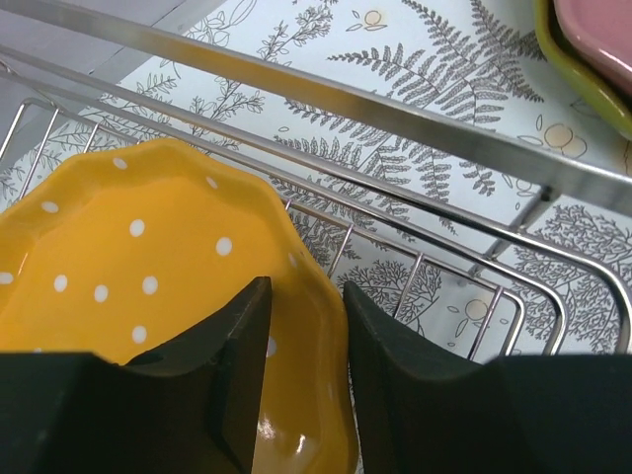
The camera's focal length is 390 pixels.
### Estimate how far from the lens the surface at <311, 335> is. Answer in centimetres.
about 13.3 cm

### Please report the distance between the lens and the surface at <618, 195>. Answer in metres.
about 0.063 m

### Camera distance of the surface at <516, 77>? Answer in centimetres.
about 16.7 cm

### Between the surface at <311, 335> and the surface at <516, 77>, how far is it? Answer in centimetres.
about 14.1 cm

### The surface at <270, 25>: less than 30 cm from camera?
yes

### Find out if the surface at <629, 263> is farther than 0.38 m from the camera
no

